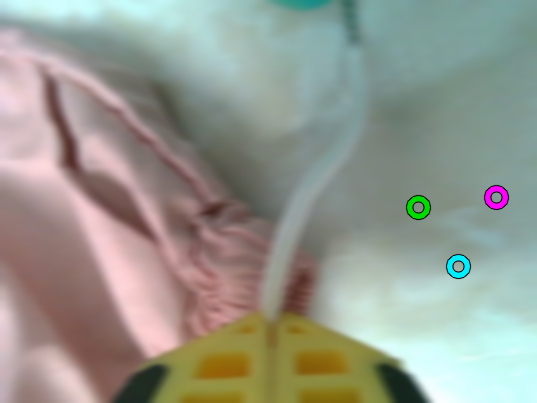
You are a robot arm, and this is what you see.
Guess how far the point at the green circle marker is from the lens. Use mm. 108 millimeters
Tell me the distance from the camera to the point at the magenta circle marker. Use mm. 99 millimeters
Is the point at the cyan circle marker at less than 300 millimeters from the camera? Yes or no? yes
